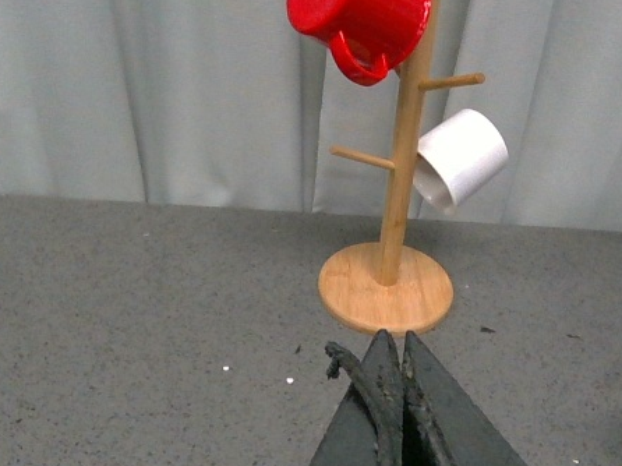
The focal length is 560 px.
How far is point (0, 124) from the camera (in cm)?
59.9
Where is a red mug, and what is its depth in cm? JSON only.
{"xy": [360, 2], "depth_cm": 33.2}
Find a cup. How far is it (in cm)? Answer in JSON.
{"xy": [463, 152], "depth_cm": 45.8}
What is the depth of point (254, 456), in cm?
38.7
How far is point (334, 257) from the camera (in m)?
0.564
